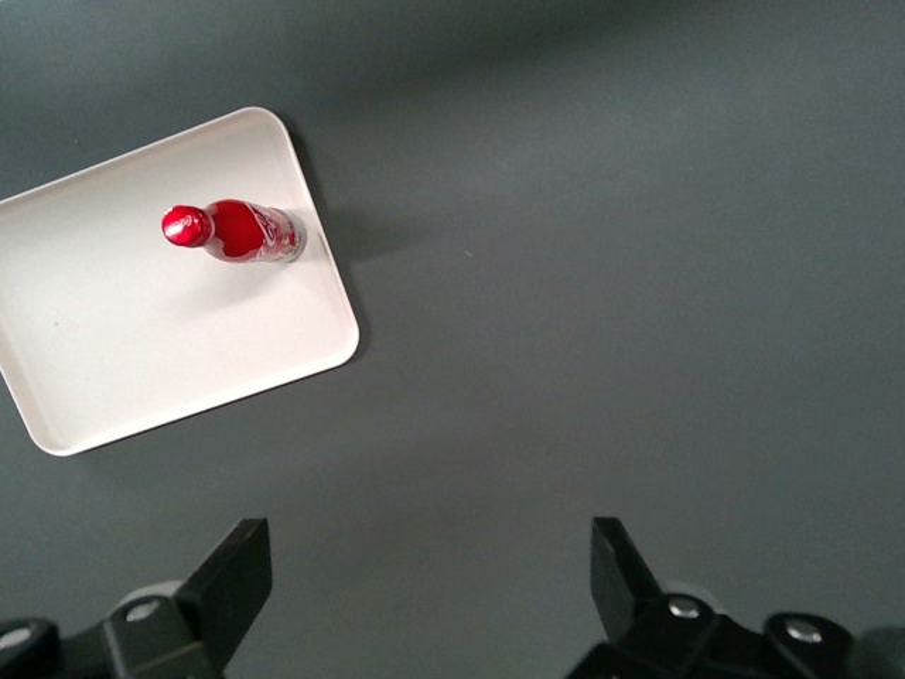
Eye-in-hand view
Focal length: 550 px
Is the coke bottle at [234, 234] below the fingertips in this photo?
no
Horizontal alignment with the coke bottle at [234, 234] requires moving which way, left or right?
left
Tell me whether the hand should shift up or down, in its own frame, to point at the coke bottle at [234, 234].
up
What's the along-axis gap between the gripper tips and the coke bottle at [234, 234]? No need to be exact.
around 27cm
